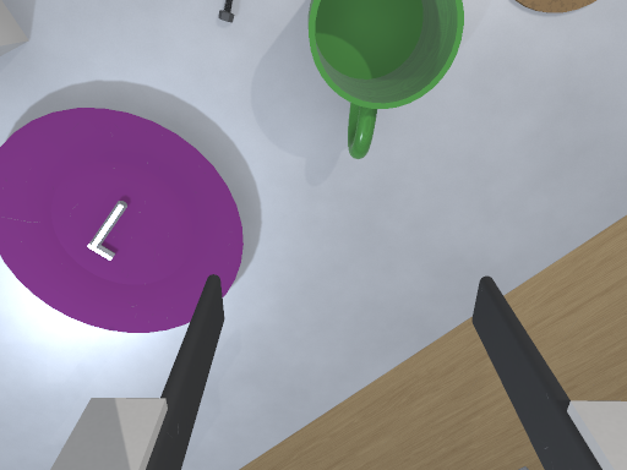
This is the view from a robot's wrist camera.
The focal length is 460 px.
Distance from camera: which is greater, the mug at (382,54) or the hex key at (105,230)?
The hex key

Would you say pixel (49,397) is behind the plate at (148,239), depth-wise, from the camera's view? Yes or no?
Yes

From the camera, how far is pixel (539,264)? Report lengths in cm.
Around 36.8 cm

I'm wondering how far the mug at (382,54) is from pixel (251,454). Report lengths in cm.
Around 40.1 cm

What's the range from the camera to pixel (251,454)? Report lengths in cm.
Around 47.2 cm

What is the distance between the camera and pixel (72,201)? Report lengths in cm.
Around 33.2 cm

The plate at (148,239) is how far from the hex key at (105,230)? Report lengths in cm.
Around 3.0 cm

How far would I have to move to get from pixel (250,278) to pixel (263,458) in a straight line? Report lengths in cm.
Around 161.9 cm

